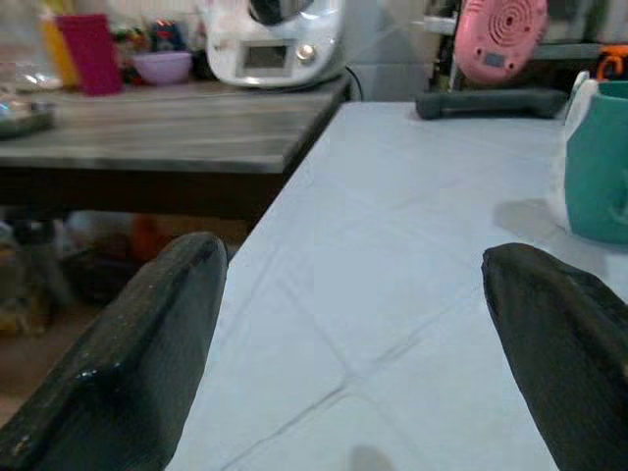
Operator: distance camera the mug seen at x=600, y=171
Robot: about 0.241 m
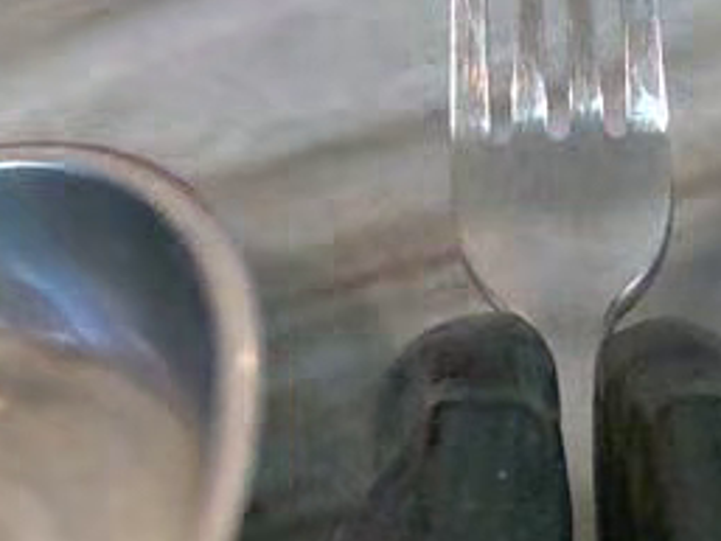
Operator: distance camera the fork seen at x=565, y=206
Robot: about 0.124 m
